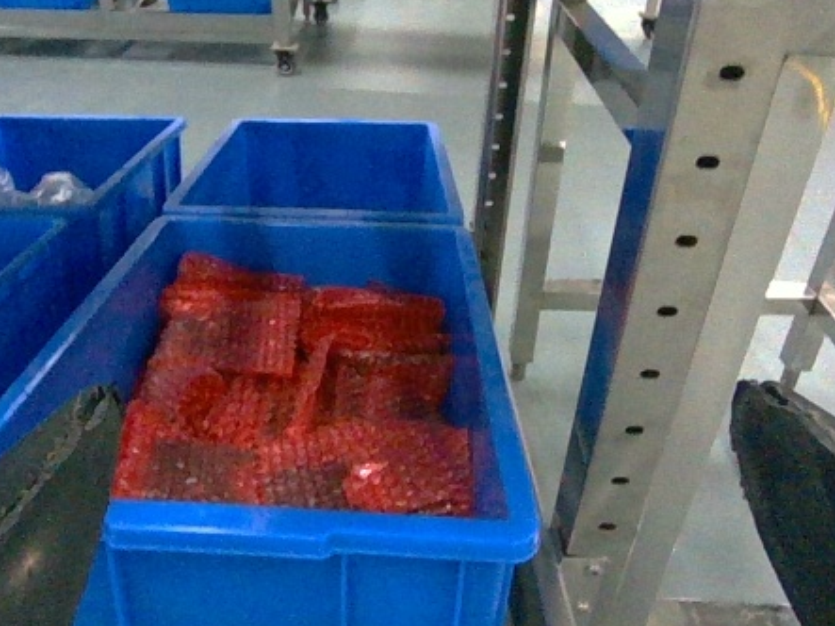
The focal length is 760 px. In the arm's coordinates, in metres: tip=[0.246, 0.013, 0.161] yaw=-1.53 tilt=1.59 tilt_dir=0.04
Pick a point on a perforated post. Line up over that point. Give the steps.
Perforated post: at (671, 323)
Spot straight below the gripper: below the image
Offset right in the image ≈ 0.179 m
Offset up in the image ≈ 0.301 m
Image right, in the arm's axes = (cos(yaw), sin(yaw)) = (cos(-1.53), sin(-1.53)) = (0.041, -0.999)
Image up, in the arm's axes = (-sin(yaw), cos(yaw)) = (0.999, 0.041)
Move = offset right * image right + offset up * image up = 0.179 * (0.041, -0.999) + 0.301 * (0.999, 0.041) = (0.308, -0.166) m
New position = tip + move = (0.246, 0.013) + (0.308, -0.166) = (0.554, -0.153) m
Length of the move = sqrt(0.308^2 + (-0.166)^2) = 0.350 m
Lined up before the move (within 0.02 m)? 0.350 >= 0.02, so no
